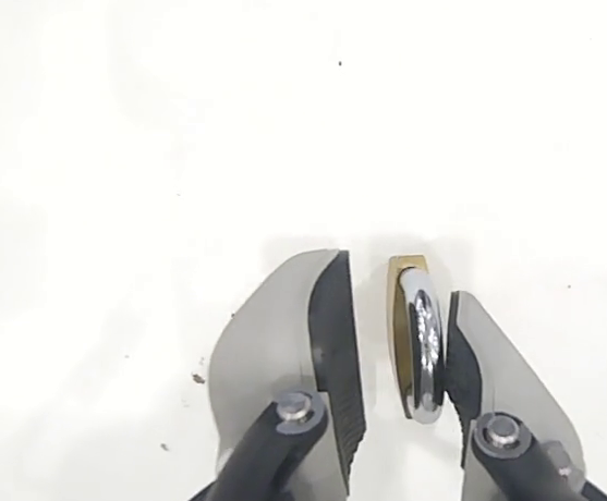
- I need to know if the point at (471, 165) is closer than 0.27 m to the camera.
A. Yes
B. No
- A
- So how far is the point at (471, 165) from the point at (596, 473)?
A. 0.21 m
B. 0.12 m
C. 0.04 m
D. 0.07 m
- B
- camera to the point at (373, 118) longer than camera to the point at (249, 387)?
A. Yes
B. No
- A
- The point at (348, 59) — depth?
A. 0.32 m
B. 0.05 m
C. 0.17 m
D. 0.09 m
- C
- Roughly how far is the point at (542, 176) from the point at (348, 59) in the actual scene?
A. 0.21 m
B. 0.12 m
C. 0.07 m
D. 0.35 m
- C
- Find the depth of the point at (542, 176).
A. 0.28 m
B. 0.17 m
- B
- What's the distance between the point at (249, 387) and the point at (73, 491)?
A. 0.19 m
B. 0.28 m
C. 0.08 m
D. 0.13 m
- D
